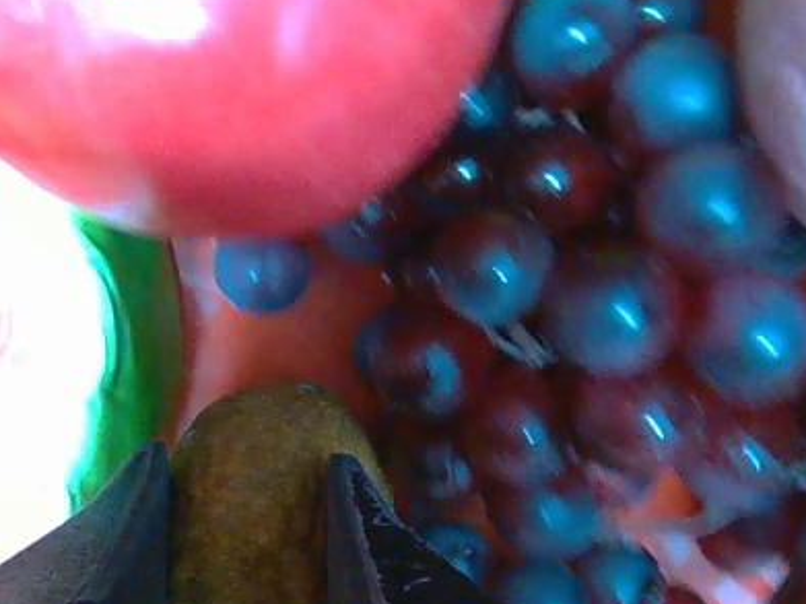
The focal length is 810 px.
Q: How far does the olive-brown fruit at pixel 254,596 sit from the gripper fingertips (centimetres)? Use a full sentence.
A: The distance from the fingertips to the olive-brown fruit at pixel 254,596 is 3.4 centimetres.
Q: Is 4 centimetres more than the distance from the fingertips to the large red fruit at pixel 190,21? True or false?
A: false
